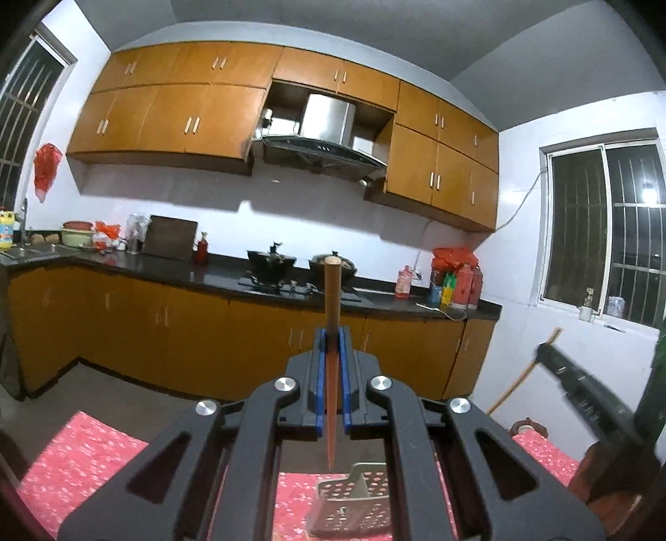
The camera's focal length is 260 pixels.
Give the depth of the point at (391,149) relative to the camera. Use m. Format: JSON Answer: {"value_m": 1.5}
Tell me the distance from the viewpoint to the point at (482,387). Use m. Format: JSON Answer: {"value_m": 1.7}
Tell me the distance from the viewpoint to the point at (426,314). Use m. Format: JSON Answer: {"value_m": 1.5}
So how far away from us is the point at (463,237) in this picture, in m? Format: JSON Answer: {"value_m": 2.2}
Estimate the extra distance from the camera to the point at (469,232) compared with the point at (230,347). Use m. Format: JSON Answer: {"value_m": 0.9}
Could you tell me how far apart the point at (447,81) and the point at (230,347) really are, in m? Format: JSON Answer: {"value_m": 2.6}
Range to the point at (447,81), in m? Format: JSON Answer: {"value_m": 1.6}
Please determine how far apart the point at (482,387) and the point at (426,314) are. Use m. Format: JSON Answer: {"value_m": 0.9}
